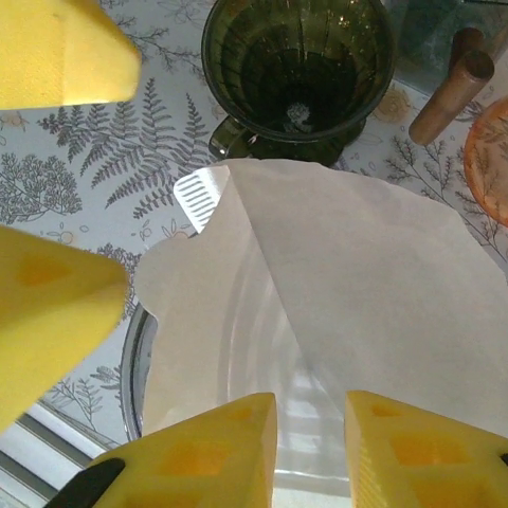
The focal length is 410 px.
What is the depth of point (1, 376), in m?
0.050
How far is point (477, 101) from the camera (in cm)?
31.0
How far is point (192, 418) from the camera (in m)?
0.077
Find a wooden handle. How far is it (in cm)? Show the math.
Pixel: (473, 71)
Endpoints: (439, 87), (463, 108)
Apparent size = √((463 − 439)² + (108 − 87)²) = 32 px
Real size ≈ 1.8 cm
Distance from the camera = focal length × real size ÷ apparent size = 410 × 1.8 ÷ 32 = 23.1 cm
